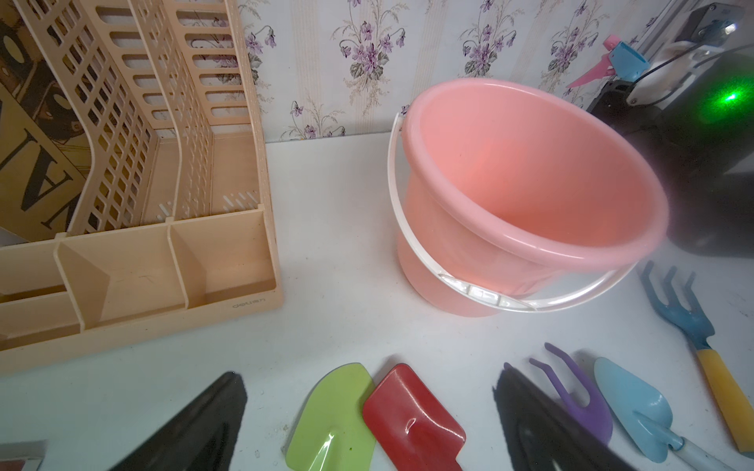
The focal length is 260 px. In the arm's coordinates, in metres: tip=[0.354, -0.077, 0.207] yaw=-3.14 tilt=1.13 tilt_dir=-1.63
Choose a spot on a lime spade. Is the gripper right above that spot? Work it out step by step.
Lime spade: at (330, 411)
Where the gripper would land: (348, 424)
Error right in the picture ≈ -0.017 m
Error up in the picture ≈ 0.009 m
Picture right, in the arm's axes = (cos(yaw), sin(yaw)) = (cos(-3.14), sin(-3.14)) = (-1.000, -0.002)
Picture up, in the arm's axes = (-sin(yaw), cos(yaw)) = (0.002, -1.000)
Move = error right × picture right + error up × picture up = -0.017 × (-1.000, -0.002) + 0.009 × (0.002, -1.000) = (0.017, -0.009) m
Target = tip + move = (0.354, -0.077) + (0.017, -0.009) = (0.371, -0.086) m
Distance to move = √(0.017² + (-0.009)²) = 0.019 m
Lined up (within 0.02 m)? 0.019 < 0.02, so yes
